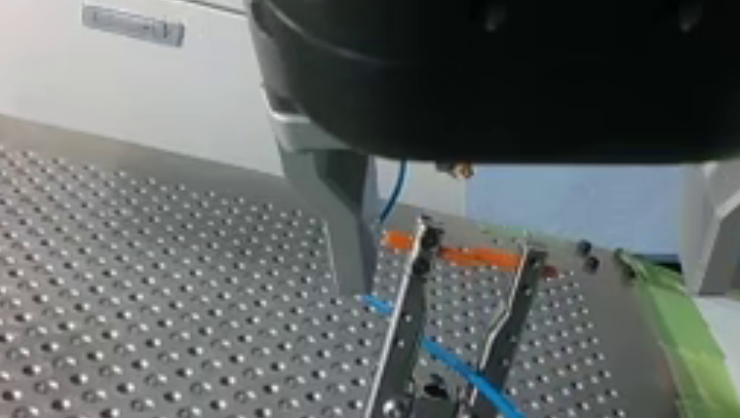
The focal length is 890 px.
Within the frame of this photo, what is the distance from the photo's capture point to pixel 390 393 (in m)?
0.216

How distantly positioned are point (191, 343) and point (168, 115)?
748 millimetres

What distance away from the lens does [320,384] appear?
0.432 metres

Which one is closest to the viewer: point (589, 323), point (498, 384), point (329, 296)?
point (498, 384)

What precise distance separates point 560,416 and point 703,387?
0.383ft

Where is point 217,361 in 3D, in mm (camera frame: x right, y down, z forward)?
(-72, 73, 436)

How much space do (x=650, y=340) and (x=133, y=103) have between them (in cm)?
79.0

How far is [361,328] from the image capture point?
0.492 meters

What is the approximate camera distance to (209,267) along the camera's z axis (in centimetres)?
52.6

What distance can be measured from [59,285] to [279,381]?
0.131 m

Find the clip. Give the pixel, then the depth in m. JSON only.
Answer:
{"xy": [402, 346], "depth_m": 0.212}

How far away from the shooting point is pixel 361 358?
1.521 ft

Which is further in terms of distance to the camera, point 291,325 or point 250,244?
point 250,244

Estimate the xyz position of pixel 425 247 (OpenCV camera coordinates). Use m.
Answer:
(0.013, 0.009, 0.201)

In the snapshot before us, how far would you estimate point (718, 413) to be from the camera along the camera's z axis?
0.482m

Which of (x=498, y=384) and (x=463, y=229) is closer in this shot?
(x=498, y=384)

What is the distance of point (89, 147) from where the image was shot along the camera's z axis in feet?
2.168

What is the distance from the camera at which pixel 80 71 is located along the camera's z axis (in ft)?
3.735
